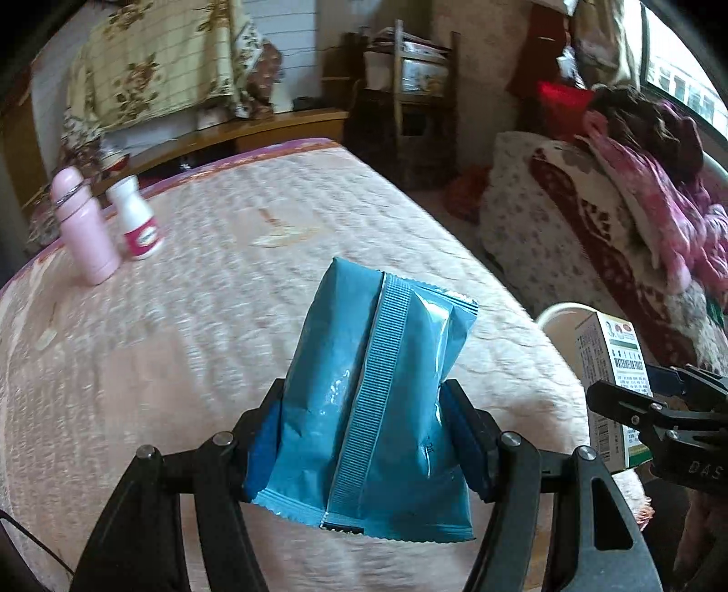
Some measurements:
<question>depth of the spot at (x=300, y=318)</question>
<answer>Roughly 22.4 cm from the viewpoint.</answer>
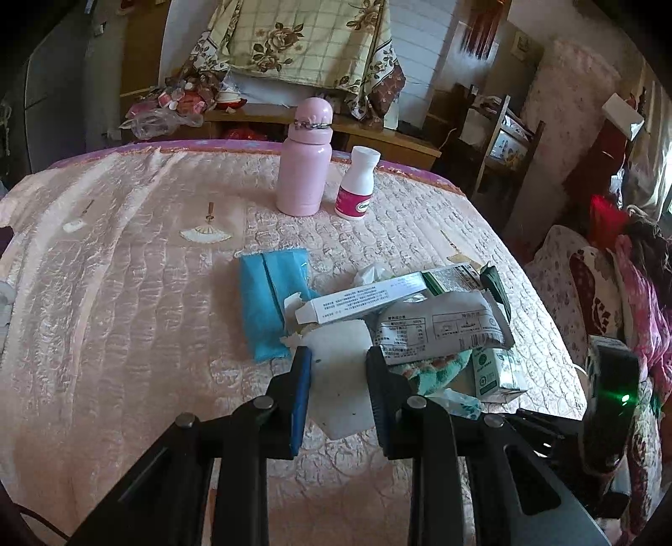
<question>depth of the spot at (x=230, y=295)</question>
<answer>Roughly 24.5 cm from the viewpoint.</answer>
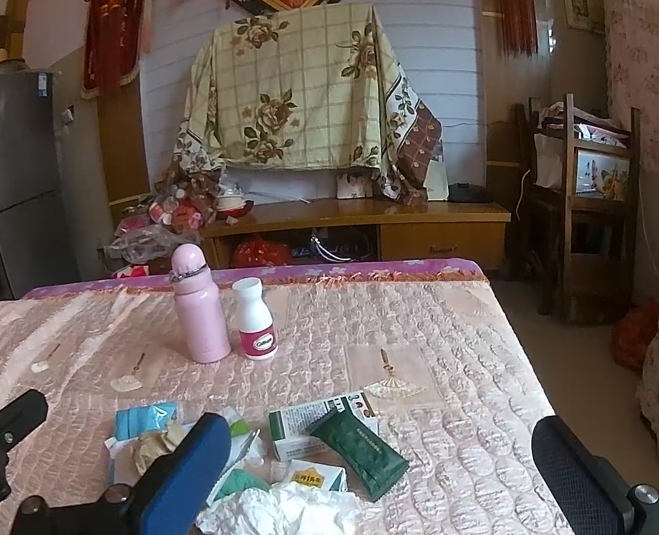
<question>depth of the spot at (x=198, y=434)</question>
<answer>Roughly 9.1 cm from the viewpoint.</answer>
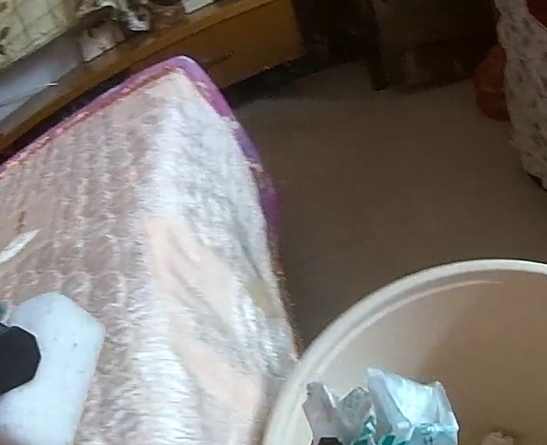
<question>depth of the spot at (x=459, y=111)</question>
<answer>Roughly 116.7 cm from the viewpoint.</answer>
